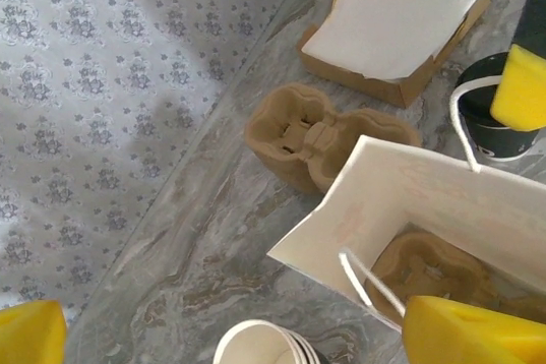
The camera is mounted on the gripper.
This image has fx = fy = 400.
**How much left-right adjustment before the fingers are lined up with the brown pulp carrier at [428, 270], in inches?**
right: 8.7 inches

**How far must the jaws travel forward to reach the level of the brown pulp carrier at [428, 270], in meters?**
about 0.285 meters

